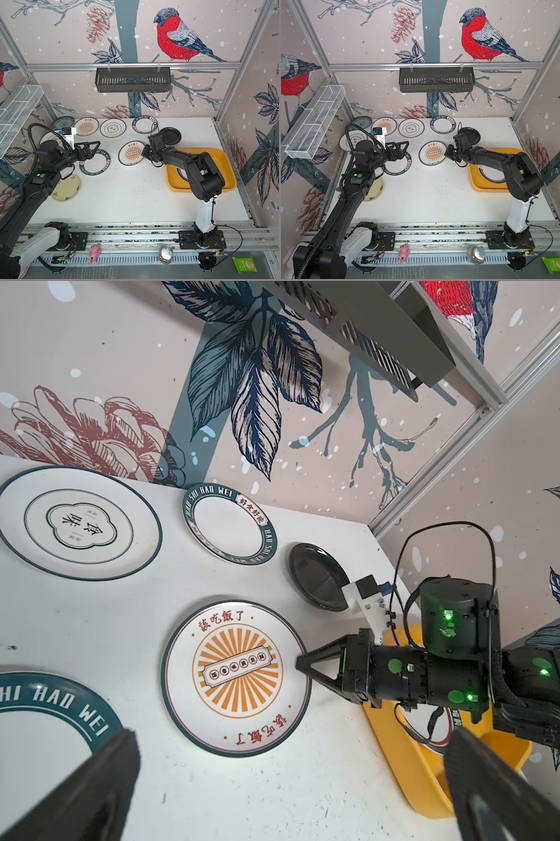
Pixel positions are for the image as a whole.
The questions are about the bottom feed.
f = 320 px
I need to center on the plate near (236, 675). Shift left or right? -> left
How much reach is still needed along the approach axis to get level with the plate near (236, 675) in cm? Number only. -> 24.0
